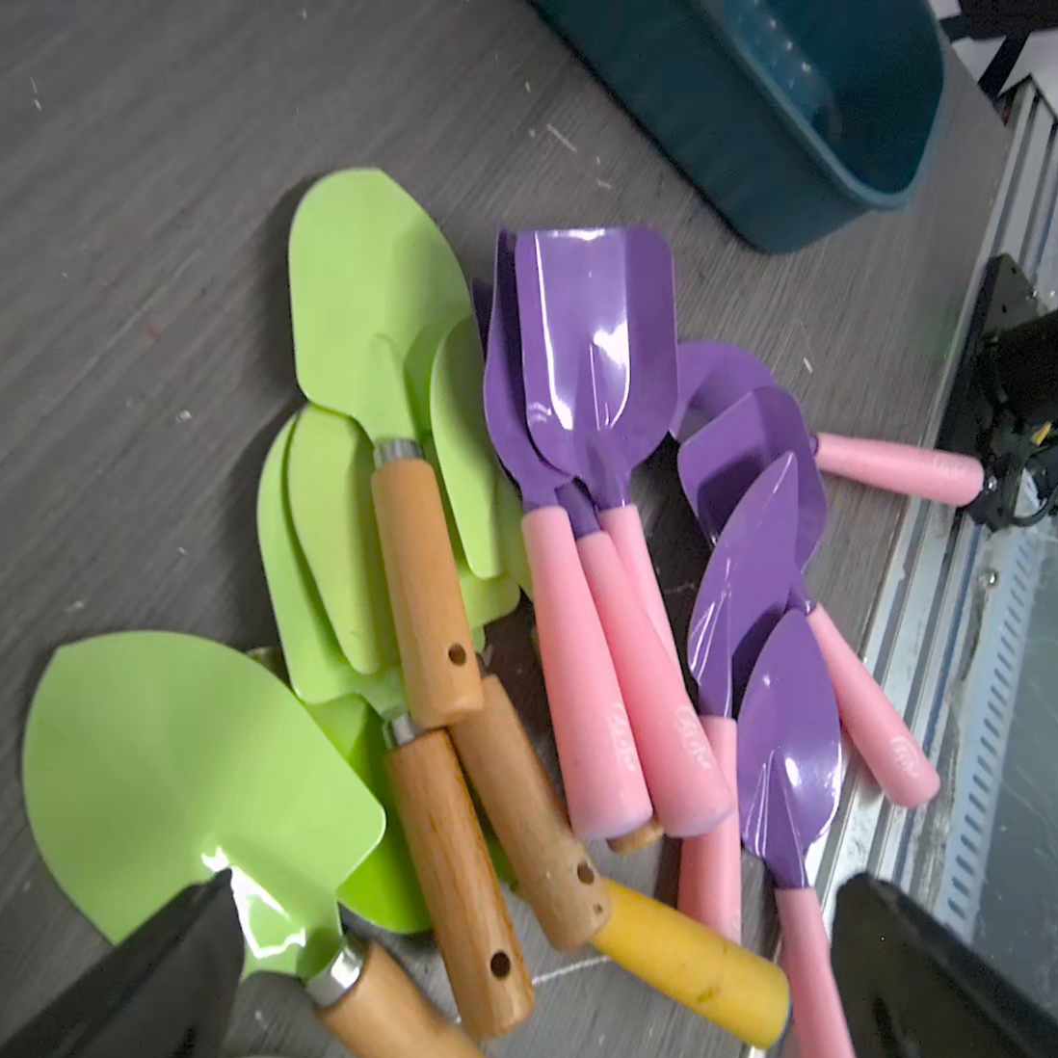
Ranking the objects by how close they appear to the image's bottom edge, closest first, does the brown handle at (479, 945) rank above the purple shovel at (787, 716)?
Yes.
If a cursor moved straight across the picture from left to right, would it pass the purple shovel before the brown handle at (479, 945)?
No.
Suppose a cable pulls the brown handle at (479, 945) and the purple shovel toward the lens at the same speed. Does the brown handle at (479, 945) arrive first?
Yes.
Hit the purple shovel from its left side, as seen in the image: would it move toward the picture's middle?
No.
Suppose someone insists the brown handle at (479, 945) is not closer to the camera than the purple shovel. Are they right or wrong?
Wrong.
